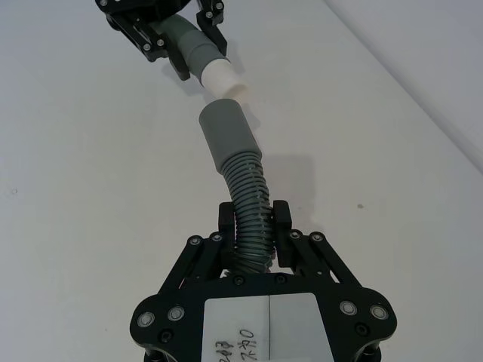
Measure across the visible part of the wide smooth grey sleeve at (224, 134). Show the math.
Actual size: about 2.7 cm
Edges: (207, 143), (247, 124)
Size in the image = sqrt((247 - 207)^2 + (143 - 124)^2) = 44 px
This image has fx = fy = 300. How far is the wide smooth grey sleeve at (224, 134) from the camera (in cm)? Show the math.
Distance = focal length * actual size / size in the image = 300 * 2.7 / 44 = 18.4 cm
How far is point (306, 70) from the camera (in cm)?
38.8
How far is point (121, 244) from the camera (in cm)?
27.8
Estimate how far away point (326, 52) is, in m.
0.405
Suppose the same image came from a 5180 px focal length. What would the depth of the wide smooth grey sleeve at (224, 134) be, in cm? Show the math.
Distance = focal length * actual size / size in the image = 5180 * 2.7 / 44 = 317.9 cm
